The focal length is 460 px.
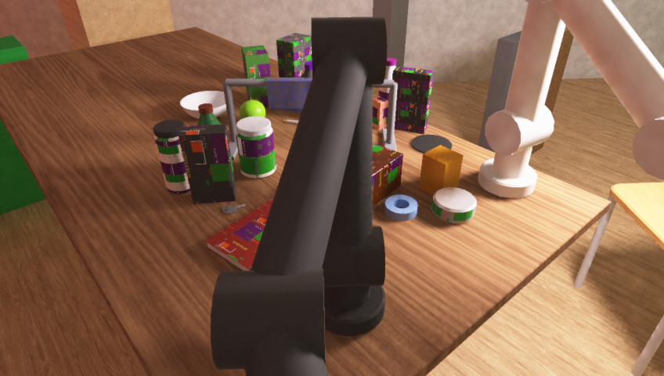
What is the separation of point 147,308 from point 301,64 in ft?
3.029

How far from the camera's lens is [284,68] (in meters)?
1.414

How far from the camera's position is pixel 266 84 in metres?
1.071

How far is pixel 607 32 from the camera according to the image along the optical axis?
698 millimetres

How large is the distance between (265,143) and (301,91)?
0.171m

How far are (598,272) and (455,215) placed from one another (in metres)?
1.304

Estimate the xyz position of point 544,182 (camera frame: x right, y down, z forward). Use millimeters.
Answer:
(474, -13, 1015)

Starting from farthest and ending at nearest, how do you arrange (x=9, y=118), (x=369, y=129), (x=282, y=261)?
(x=9, y=118), (x=369, y=129), (x=282, y=261)

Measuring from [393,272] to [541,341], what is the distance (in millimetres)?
1059

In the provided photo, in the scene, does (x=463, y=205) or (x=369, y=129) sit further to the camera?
(x=463, y=205)

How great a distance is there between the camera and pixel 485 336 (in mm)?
1581

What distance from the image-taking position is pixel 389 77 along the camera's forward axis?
1223 millimetres

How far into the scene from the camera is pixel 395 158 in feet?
3.105

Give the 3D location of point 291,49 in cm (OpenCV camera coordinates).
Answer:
(-12.1, -41.4, 136.3)

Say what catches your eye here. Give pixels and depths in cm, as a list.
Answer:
- coaster [429, 142]: 116.3 cm
- box [208, 163]: 90.7 cm
- block [440, 169]: 93.2 cm
- jar [255, 147]: 98.6 cm

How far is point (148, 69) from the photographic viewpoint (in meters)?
1.661

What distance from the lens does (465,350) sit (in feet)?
5.032

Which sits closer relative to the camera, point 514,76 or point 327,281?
point 327,281
